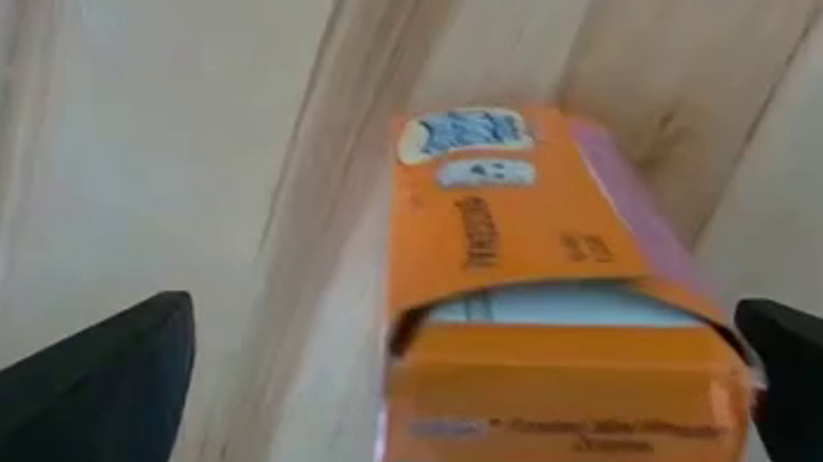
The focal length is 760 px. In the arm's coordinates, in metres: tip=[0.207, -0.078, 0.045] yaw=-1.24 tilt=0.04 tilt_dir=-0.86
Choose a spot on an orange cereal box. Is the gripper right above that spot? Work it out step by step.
Orange cereal box: pixel (570, 385)
Spot straight below the gripper: (468, 326)
Gap right in the image ≈ 0.007 m
Gap up in the image ≈ 0.009 m (measured parallel to the ground, though from here the point appears below the landing spot)
Image right, in the arm's axes = (cos(yaw), sin(yaw)) = (cos(-1.24), sin(-1.24)) = (0.325, -0.946)
Image up, in the arm's axes = (-sin(yaw), cos(yaw)) = (0.946, 0.325)
Move = gap right × image right + gap up × image up = 0.007 × (0.325, -0.946) + 0.009 × (0.946, 0.325) = (0.011, -0.004) m
Target = tip + move = (0.207, -0.078) + (0.011, -0.004) = (0.218, -0.082) m
Distance to move = √(0.011² + (-0.004)²) = 0.012 m
Lined up (within 0.02 m)? 0.012 < 0.02, so yes
